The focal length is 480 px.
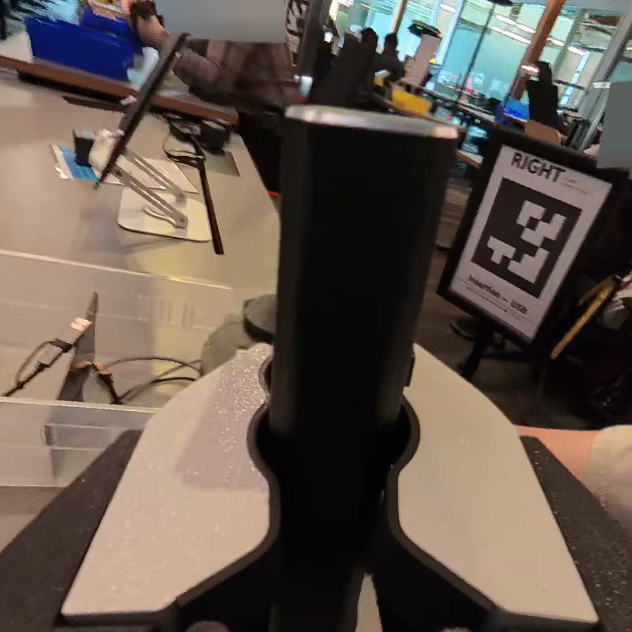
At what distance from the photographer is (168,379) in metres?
0.526

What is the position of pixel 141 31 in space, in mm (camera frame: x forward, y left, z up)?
(2348, 759, 1227)

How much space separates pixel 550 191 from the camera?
29.81 inches

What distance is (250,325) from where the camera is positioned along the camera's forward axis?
22.2cm

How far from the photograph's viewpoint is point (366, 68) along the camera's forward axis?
213.4 centimetres

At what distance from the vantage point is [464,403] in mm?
99

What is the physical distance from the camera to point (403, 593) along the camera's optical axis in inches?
2.60

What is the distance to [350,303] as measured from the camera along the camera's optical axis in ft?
0.240

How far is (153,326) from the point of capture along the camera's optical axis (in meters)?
0.538

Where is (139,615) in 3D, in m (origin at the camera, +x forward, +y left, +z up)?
(0.058, 0.023, -0.039)

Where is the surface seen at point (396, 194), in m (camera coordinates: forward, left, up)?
(0.067, -0.011, 0.016)

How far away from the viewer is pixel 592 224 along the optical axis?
2.330 ft
